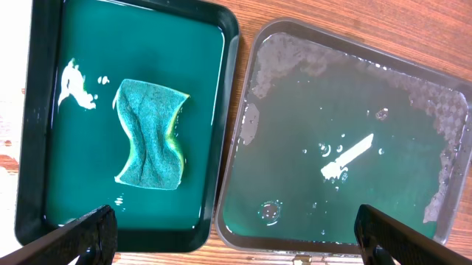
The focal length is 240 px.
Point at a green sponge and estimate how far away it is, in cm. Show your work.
Location: (148, 102)
Edges: (144, 187), (152, 84)
Size in pixels = sqrt((152 - 144)^2 + (187 - 84)^2) = 103 px
Physical size: about 10.7 cm
Depth = focal length * physical size / size in pixels = 240 * 10.7 / 103 = 24.9 cm
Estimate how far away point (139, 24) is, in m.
0.260
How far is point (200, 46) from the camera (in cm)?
27.8
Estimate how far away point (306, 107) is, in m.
0.322
